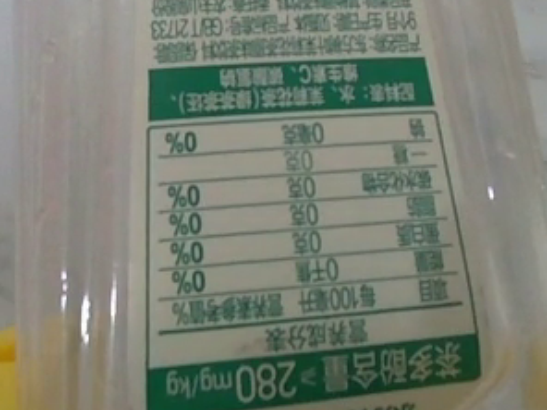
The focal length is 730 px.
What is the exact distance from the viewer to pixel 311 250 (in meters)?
0.076

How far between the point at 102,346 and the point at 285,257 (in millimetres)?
21

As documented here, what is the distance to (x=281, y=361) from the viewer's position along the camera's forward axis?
0.075 meters

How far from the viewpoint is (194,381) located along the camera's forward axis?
75 mm

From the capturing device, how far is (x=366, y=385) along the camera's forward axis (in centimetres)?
7.4

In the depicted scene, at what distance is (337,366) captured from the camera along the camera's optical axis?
74 mm

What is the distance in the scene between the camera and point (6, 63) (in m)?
0.151

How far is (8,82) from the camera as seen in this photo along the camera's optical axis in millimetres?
150

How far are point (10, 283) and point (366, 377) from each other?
89 mm

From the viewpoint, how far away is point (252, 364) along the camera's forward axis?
75 millimetres

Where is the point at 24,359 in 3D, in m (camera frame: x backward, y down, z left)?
(-0.083, 0.017, 0.027)

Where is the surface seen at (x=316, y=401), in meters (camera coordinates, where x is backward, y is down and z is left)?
(-0.074, 0.019, -0.004)

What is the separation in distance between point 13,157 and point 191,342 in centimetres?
8.6

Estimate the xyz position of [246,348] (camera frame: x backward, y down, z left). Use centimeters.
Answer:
(-7.5, 1.4, 0.3)

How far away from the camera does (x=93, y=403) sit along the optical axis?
3.00 inches
